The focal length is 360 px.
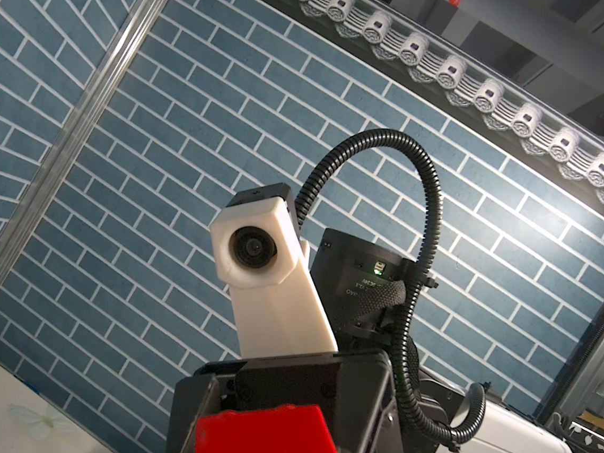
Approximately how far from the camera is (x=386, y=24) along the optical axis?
70.6cm

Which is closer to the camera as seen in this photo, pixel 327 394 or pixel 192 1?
pixel 327 394

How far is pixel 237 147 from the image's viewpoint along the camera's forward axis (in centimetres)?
68.3

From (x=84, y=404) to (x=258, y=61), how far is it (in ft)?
2.301

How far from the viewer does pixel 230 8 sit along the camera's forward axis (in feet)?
2.329

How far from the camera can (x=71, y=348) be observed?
634 millimetres

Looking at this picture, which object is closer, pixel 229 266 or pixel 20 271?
pixel 229 266

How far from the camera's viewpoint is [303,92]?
69.6 cm

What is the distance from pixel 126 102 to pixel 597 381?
0.959 meters

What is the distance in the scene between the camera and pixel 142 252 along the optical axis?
658mm

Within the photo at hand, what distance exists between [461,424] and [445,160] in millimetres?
501

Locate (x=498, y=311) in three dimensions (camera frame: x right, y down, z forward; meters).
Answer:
(0.342, 0.144, 0.667)

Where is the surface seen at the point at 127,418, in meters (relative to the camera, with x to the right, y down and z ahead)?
(-0.335, 0.344, 0.623)

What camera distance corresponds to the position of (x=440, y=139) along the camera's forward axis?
27.31 inches

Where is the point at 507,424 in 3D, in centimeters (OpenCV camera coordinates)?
(18.1, 16.7, 32.9)

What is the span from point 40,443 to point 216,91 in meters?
0.638

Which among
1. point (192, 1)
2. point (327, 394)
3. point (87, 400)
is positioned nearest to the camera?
point (327, 394)

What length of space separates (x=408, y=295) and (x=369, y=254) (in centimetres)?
3.3

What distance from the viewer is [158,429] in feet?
2.046

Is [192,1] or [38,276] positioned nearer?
[38,276]

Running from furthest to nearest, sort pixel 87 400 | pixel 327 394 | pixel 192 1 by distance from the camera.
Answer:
pixel 192 1, pixel 87 400, pixel 327 394

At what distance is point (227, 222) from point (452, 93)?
66.2 centimetres

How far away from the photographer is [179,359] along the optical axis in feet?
2.098
